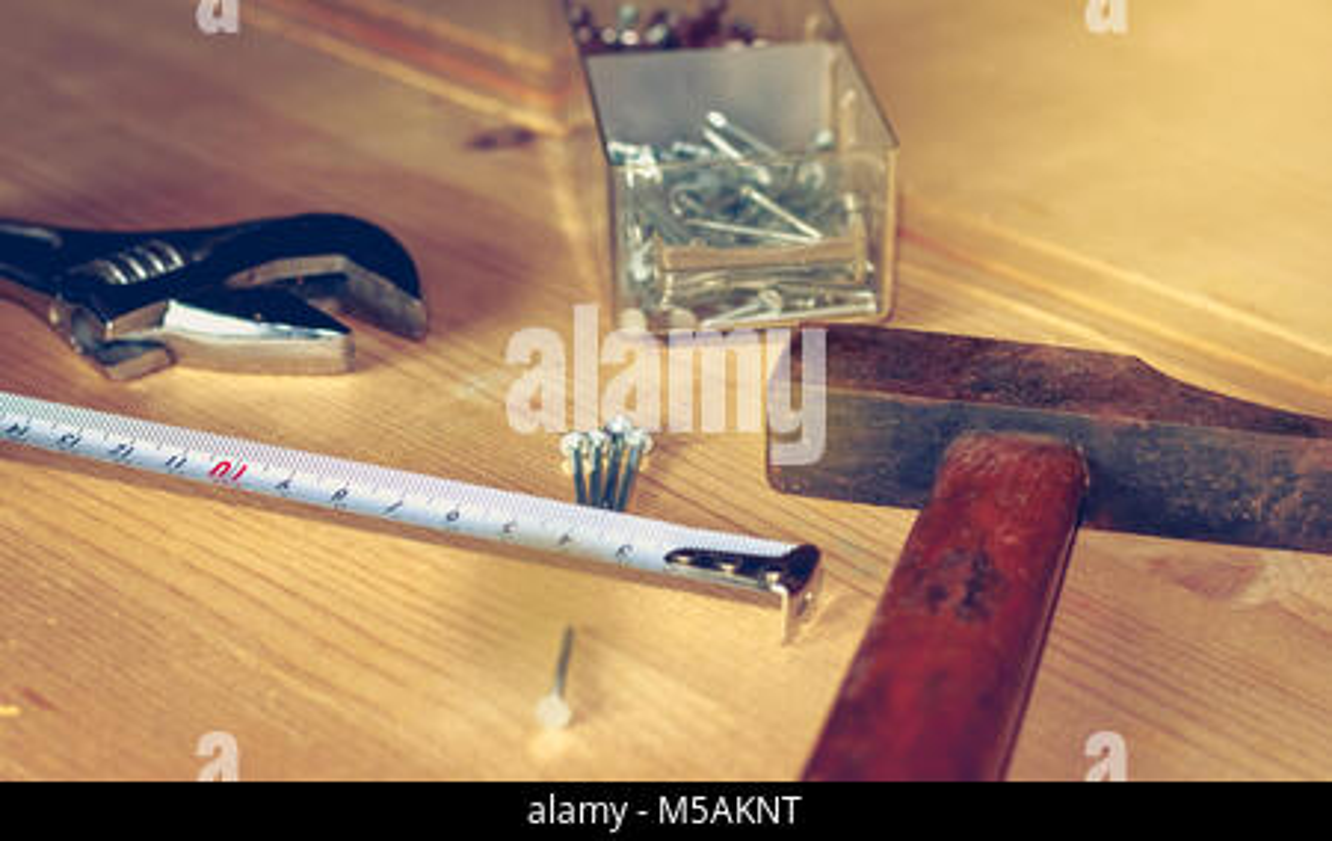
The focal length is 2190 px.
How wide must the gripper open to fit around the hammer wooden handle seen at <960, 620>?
2.8 centimeters

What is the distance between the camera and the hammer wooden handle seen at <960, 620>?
36.0 centimeters

